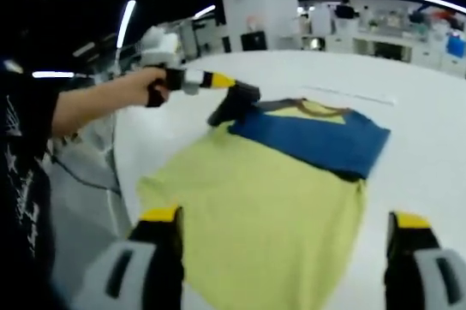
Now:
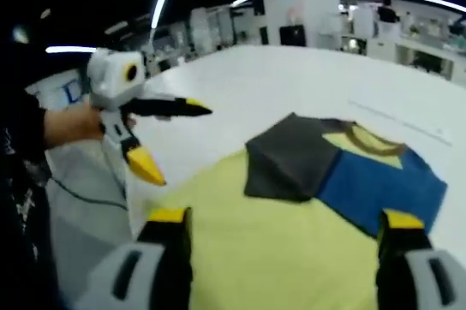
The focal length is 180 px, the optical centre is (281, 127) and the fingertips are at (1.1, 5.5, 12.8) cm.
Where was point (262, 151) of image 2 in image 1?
[229, 128]
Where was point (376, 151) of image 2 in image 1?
[322, 114]
